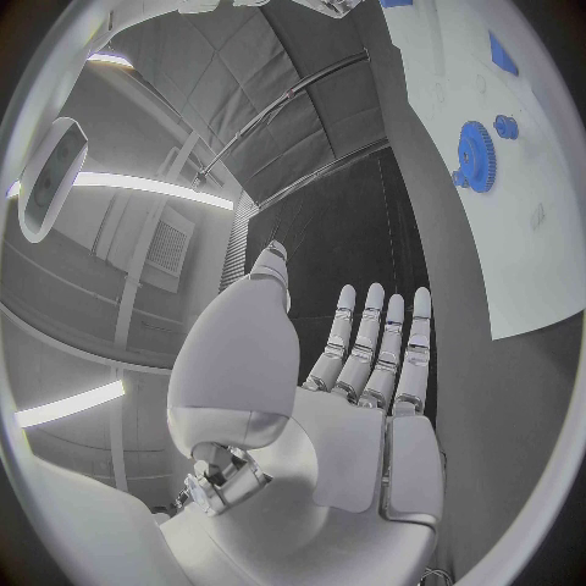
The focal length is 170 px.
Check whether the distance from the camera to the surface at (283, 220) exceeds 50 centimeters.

yes

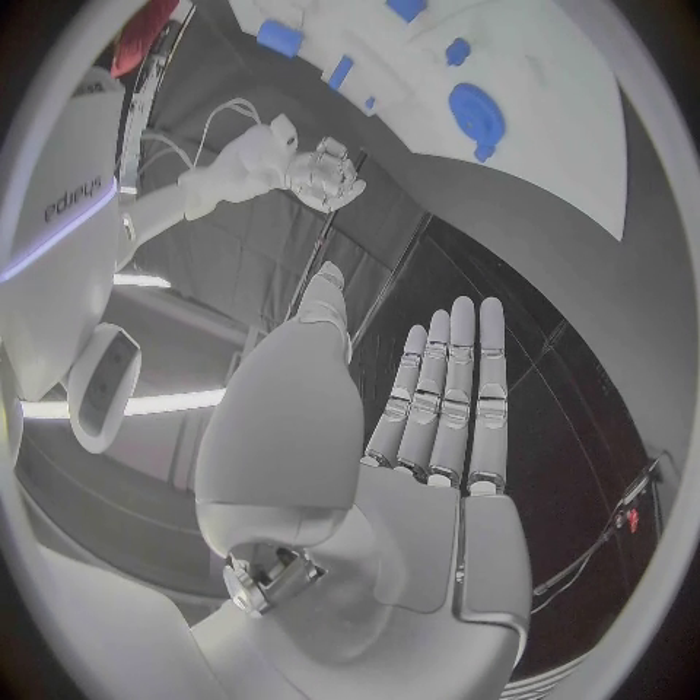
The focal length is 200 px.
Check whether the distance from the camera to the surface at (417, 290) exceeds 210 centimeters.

no

